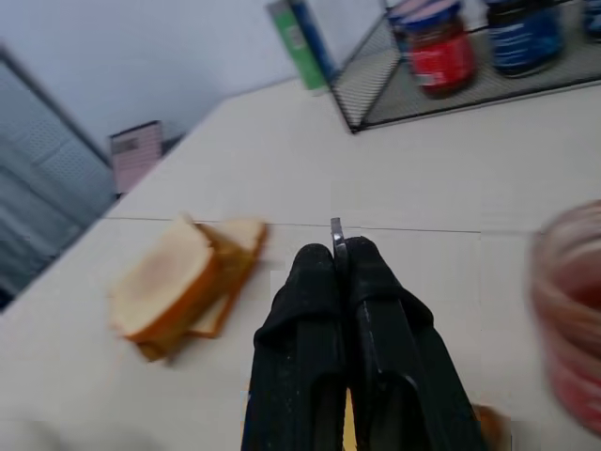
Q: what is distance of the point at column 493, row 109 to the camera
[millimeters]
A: Approx. 335 mm.
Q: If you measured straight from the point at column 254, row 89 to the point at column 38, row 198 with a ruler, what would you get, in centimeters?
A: Approx. 91.2 cm.
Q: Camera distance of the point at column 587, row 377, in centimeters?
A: Approx. 12.1 cm.
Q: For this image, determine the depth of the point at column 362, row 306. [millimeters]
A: Approx. 67 mm.
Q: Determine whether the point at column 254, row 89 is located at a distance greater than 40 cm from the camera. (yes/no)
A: Yes.
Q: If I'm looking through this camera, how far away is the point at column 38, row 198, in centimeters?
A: Approx. 123.9 cm.
